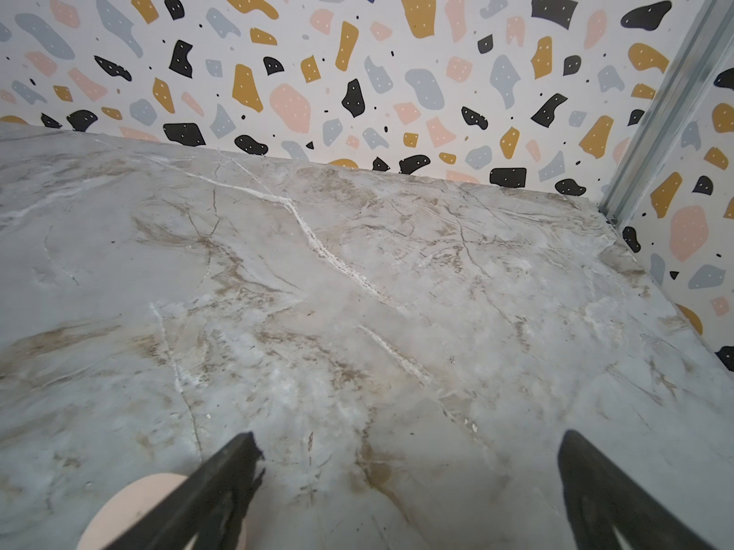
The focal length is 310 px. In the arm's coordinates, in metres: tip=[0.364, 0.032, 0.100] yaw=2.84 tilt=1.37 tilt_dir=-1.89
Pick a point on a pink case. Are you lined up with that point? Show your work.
Pink case: pixel (132, 500)
Spot straight below the gripper: (385, 537)
Gap right in the image: about -0.109 m
Gap up in the image: about 0.004 m
Image right, in the arm's axes = (cos(yaw), sin(yaw)) = (cos(2.84), sin(2.84)) = (-0.955, 0.297)
Image up, in the arm's axes = (-sin(yaw), cos(yaw)) = (-0.297, -0.955)
Move = gap right * image right + gap up * image up = -0.109 * (-0.955, 0.297) + 0.004 * (-0.297, -0.955) = (0.103, -0.036) m
Goal = tip + move = (0.364, 0.032) + (0.103, -0.036) = (0.467, -0.004) m
Length of the move = sqrt(0.103^2 + (-0.036)^2) = 0.109 m
Lined up (within 0.02 m)? 0.109 >= 0.02, so no
